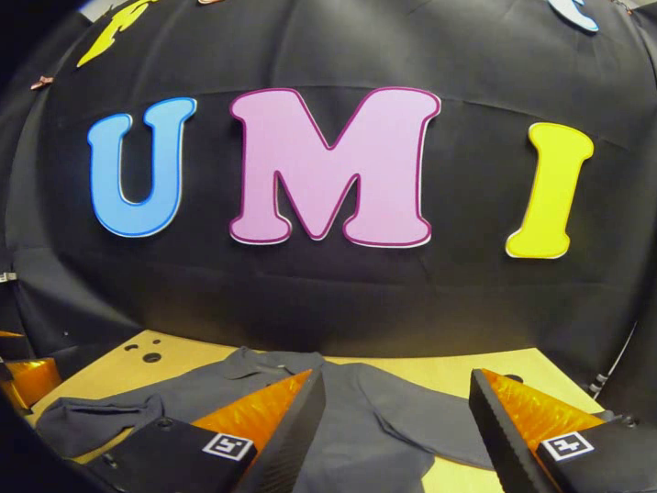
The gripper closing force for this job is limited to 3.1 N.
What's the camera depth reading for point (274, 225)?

Roughly 51.7 cm

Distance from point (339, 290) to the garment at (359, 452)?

Roughly 34.3 cm

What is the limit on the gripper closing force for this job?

The gripper closing force is limited to 3.1 N.

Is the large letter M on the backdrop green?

No, the large letter M is pink with a darker purplish border.

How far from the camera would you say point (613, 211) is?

Roughly 42.8 cm

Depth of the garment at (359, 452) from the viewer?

Roughly 35.5 cm

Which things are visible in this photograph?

The photograph shows a dark grey garment on a light wooden surface, a black backdrop with colourful letters, and two gripper fingers with orange parts and square markers.

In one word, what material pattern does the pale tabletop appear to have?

Wooden

